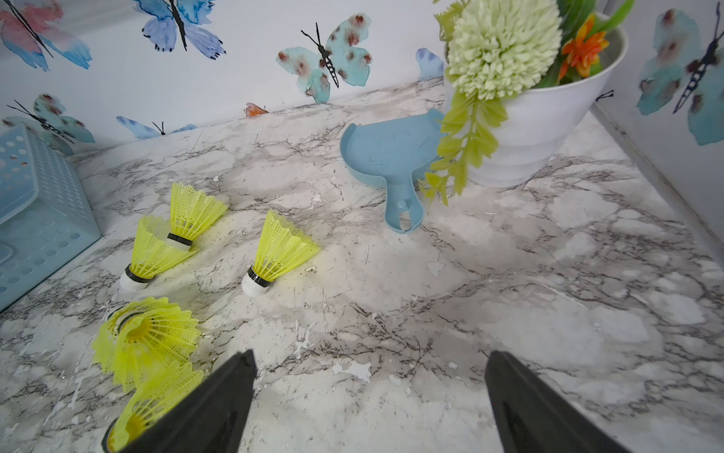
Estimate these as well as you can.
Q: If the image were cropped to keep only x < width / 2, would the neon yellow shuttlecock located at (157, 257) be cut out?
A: no
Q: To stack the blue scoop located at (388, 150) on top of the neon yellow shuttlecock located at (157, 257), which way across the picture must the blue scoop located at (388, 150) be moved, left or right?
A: left
